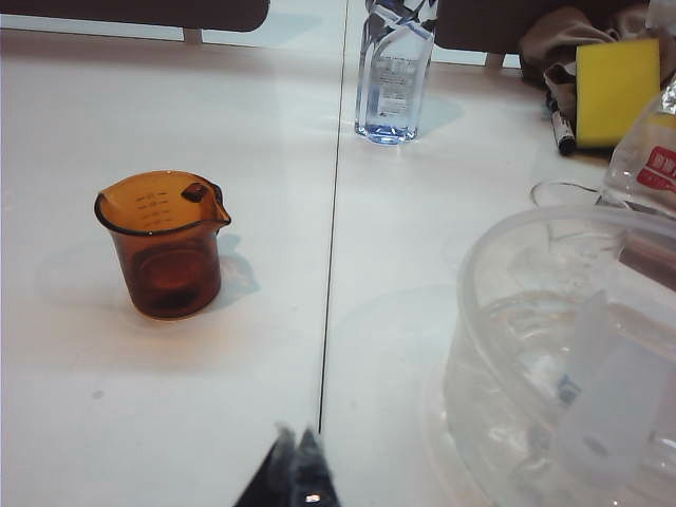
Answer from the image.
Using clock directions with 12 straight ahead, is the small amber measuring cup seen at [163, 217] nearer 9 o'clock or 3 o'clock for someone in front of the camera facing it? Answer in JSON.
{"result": "3 o'clock"}
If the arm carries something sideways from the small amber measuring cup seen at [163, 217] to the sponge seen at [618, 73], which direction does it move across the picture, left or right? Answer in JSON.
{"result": "right"}
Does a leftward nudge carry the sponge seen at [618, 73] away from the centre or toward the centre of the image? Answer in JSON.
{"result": "toward the centre"}
